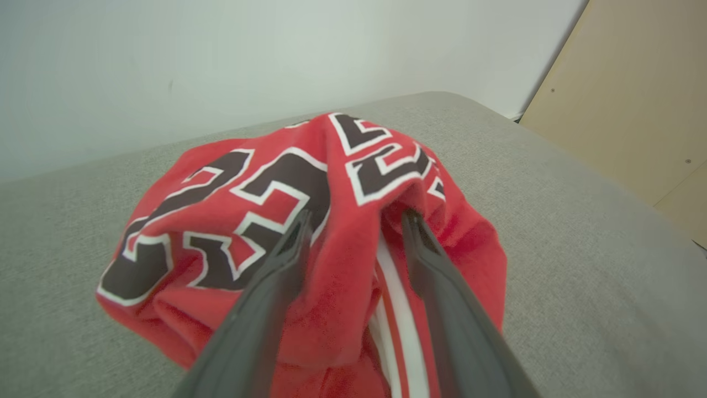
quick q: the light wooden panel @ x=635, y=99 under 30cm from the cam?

no

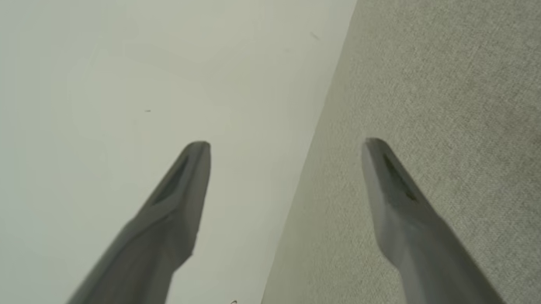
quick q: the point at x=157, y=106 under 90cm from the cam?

yes

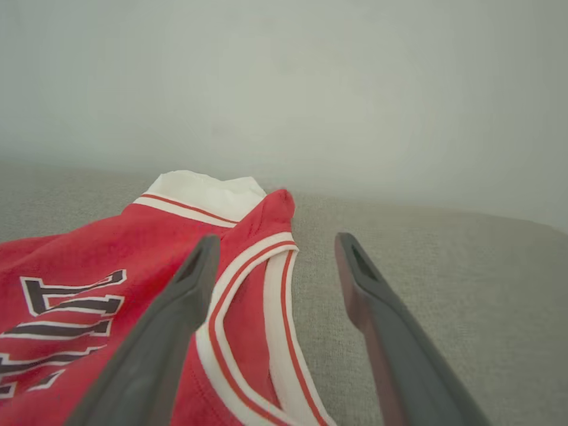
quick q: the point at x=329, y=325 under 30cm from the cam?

yes

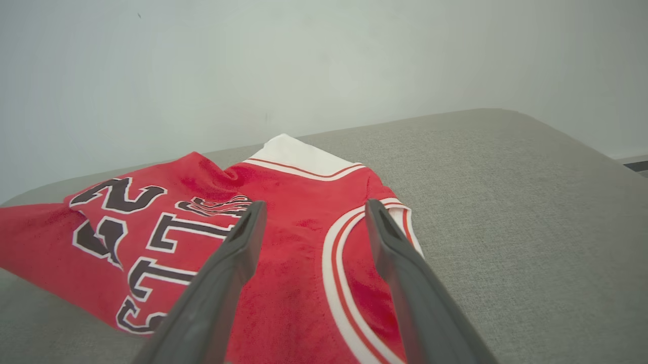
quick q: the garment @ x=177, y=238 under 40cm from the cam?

yes

